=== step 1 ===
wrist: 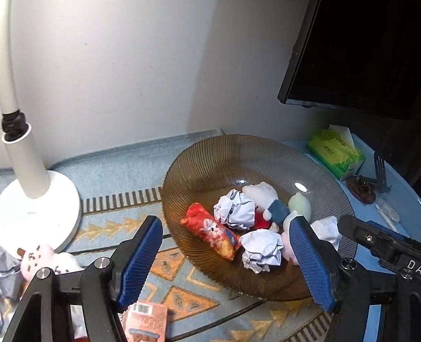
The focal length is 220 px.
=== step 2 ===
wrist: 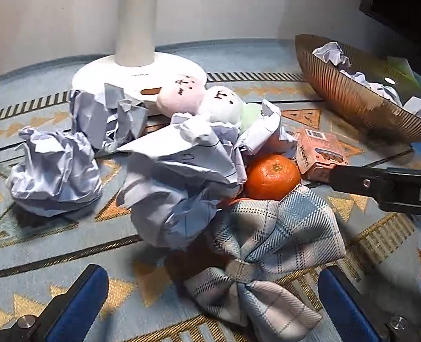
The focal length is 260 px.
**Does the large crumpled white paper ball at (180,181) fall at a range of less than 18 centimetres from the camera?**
Yes.

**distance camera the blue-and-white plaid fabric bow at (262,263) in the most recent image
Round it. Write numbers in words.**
Eleven centimetres.

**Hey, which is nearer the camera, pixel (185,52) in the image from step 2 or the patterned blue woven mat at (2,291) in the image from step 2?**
The patterned blue woven mat at (2,291) in the image from step 2.

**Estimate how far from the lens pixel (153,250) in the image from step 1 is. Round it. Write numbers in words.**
Ten centimetres.

